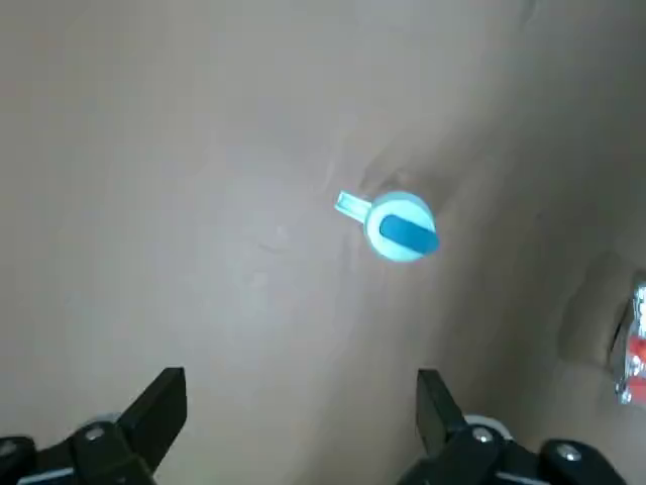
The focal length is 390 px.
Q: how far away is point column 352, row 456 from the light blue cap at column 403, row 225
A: approximately 0.421 metres
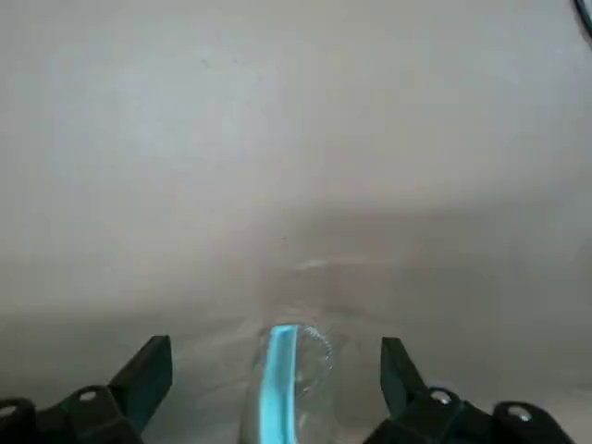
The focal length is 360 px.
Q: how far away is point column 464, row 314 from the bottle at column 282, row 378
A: approximately 0.203 metres
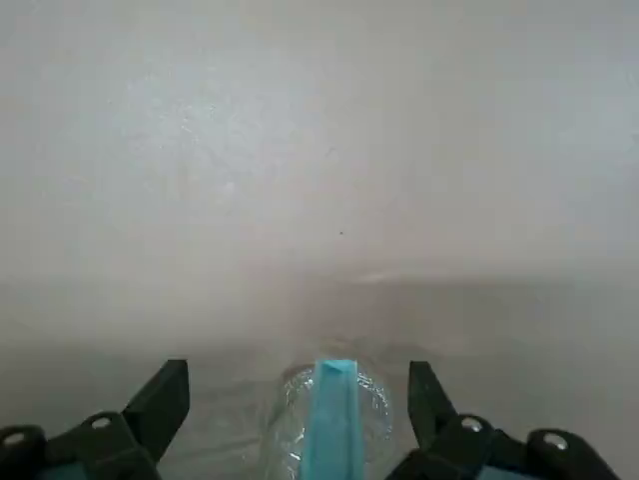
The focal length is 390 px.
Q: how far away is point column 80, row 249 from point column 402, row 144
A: approximately 0.221 metres
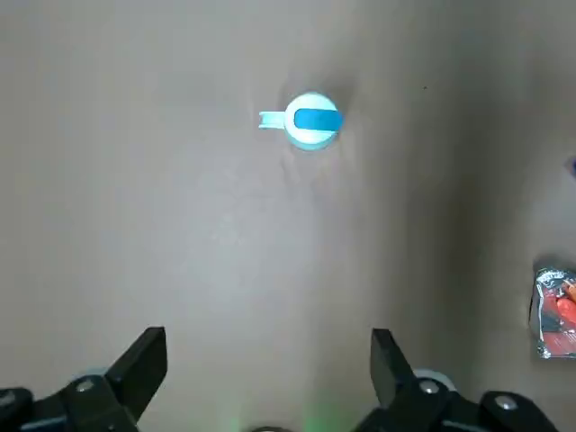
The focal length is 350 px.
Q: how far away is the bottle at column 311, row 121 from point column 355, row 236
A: approximately 0.273 metres
